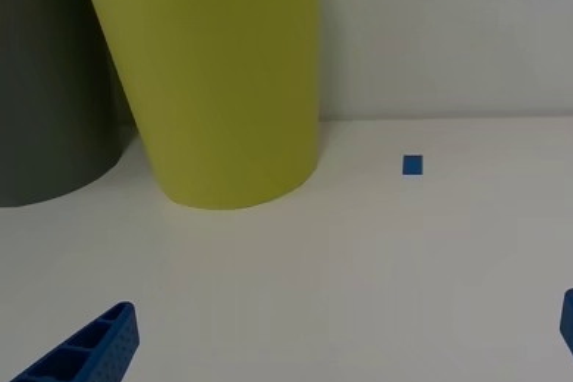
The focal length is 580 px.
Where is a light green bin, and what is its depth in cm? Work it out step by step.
Position in the image: (221, 65)
Edges: (117, 67), (319, 54)
Apparent span = √((319 − 117)² + (67 − 54)²) = 202 px
Physical span ≈ 16.5 cm
Distance = focal length × physical span / apparent span = 580 × 16.5 / 202 = 47.4 cm
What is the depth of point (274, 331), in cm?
37.6
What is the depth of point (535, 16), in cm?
58.4
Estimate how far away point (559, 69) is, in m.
0.610
